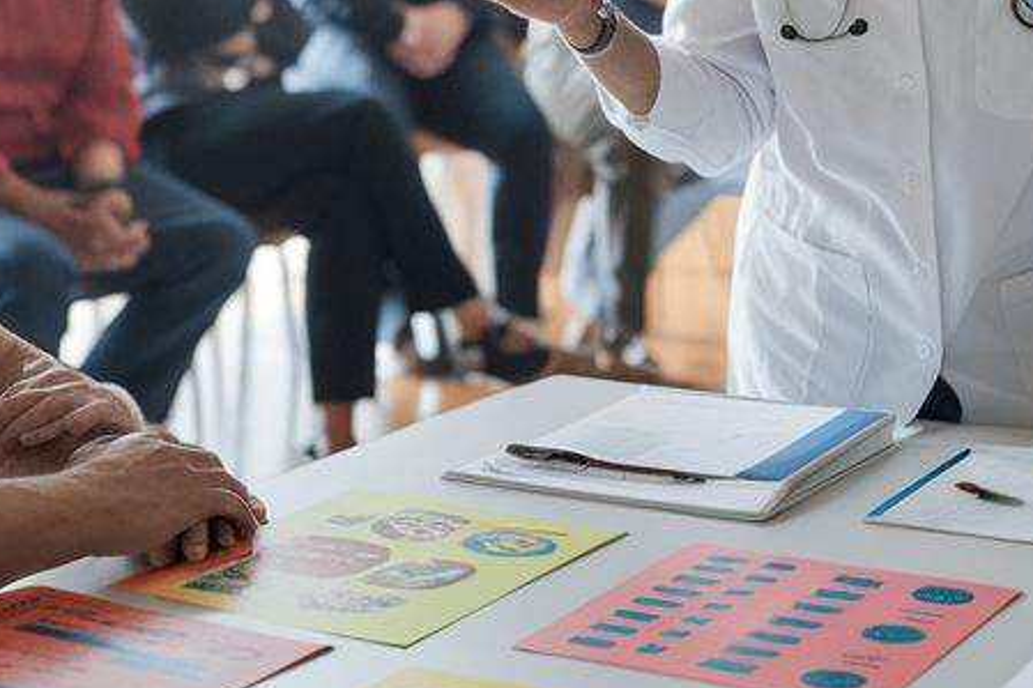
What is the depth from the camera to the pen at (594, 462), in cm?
181.3
